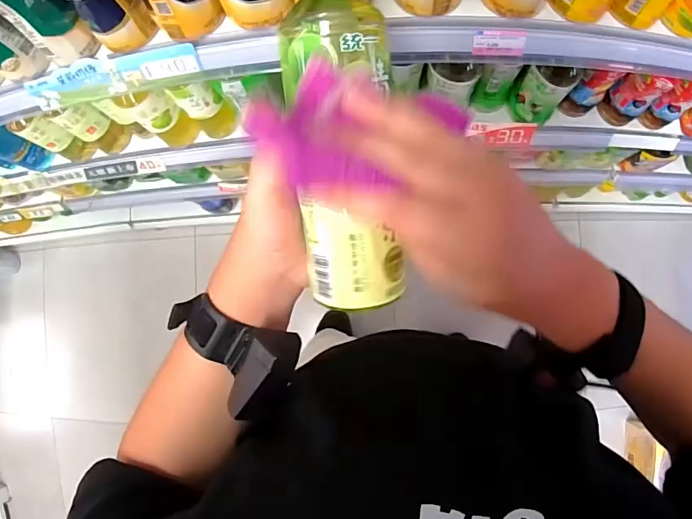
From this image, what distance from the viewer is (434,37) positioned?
1.377ft

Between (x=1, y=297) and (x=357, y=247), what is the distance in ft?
5.41

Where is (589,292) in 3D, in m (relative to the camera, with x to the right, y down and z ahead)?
(0.137, 0.017, 0.260)

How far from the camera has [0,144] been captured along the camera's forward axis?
622 mm

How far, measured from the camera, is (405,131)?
244mm

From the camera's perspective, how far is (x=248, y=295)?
32.6cm

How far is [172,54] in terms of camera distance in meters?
0.42

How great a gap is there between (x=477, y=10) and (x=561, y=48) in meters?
0.09

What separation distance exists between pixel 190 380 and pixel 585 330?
0.869 feet

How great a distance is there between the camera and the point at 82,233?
1.35 m

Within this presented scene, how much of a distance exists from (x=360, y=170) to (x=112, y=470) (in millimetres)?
282

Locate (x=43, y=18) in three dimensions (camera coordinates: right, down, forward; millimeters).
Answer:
(-262, -214, 343)

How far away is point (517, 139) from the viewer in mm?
676

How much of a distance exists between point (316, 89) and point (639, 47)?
1.231 feet

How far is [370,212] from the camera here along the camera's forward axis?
24.5 centimetres

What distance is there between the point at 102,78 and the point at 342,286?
0.34m

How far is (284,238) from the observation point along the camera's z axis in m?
0.31

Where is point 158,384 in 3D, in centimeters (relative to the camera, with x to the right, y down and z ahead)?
(-14.1, 9.3, 35.3)
